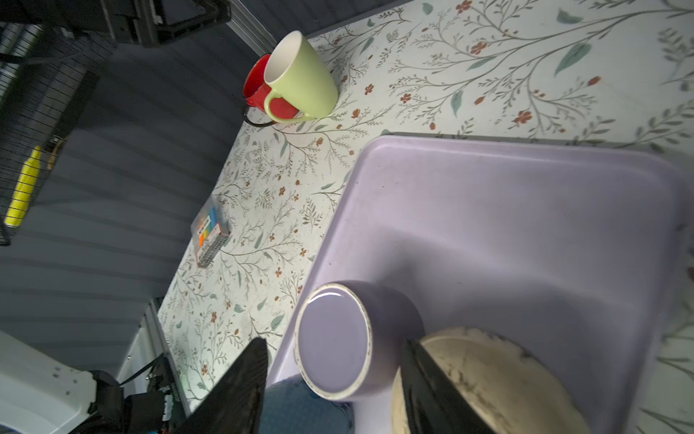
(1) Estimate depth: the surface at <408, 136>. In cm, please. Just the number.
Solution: 30.3
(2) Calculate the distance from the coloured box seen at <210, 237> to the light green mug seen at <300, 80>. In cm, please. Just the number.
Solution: 35.2
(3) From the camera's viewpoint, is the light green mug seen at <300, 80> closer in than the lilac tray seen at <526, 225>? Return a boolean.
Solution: false
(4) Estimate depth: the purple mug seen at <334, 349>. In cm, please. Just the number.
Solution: 17.8
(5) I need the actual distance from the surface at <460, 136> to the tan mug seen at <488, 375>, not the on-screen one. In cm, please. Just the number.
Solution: 21.4
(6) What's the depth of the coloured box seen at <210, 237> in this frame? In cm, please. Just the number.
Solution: 51.4
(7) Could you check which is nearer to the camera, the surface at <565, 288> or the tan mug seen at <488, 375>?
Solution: tan mug seen at <488, 375>
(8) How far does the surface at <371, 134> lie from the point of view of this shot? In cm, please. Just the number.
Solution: 34.2
